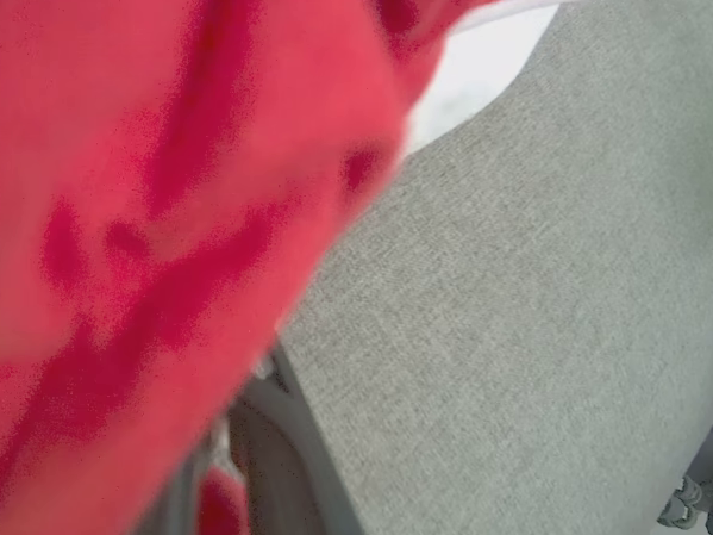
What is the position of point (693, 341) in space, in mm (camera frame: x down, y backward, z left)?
(29, -269, -133)

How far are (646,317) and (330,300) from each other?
0.474 feet

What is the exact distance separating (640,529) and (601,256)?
0.351ft

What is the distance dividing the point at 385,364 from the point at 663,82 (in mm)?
175

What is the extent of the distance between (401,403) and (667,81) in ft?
0.589

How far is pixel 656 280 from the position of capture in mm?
248

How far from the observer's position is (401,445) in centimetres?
16.8

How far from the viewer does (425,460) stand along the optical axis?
17.4 centimetres

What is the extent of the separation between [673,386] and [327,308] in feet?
0.558

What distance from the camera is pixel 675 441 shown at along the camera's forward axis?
26.4cm

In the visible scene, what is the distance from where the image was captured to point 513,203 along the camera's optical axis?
0.196m

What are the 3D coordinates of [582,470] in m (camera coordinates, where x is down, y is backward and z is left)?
(0.067, -0.221, -0.074)

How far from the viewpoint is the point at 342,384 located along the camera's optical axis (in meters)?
0.156

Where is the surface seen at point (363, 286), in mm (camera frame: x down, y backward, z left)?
(5, -160, -1)

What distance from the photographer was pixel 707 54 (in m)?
0.277

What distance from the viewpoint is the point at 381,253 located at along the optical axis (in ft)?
0.538

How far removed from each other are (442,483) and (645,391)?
107 mm

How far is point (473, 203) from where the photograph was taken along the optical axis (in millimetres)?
185
